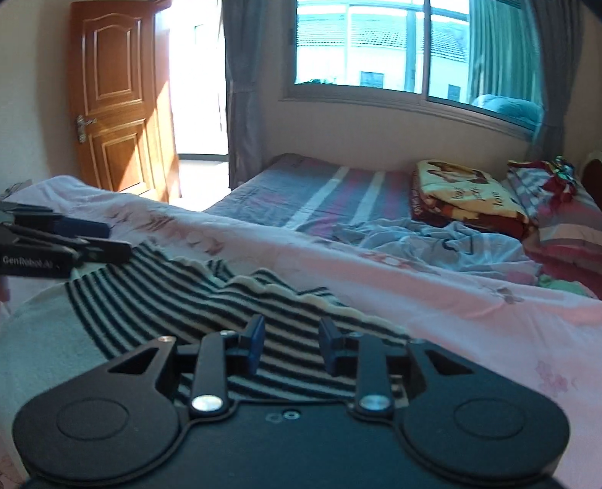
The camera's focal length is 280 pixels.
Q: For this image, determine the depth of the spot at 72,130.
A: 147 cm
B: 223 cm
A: A: 147 cm
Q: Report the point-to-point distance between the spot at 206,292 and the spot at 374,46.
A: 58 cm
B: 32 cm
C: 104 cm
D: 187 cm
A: D: 187 cm
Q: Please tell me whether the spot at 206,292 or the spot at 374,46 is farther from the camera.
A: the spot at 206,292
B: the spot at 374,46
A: B: the spot at 374,46
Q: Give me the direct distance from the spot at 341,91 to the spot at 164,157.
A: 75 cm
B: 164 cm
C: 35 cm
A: B: 164 cm
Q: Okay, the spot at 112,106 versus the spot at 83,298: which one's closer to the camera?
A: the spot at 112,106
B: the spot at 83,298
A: B: the spot at 83,298
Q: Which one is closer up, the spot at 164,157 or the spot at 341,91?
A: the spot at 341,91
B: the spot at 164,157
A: A: the spot at 341,91
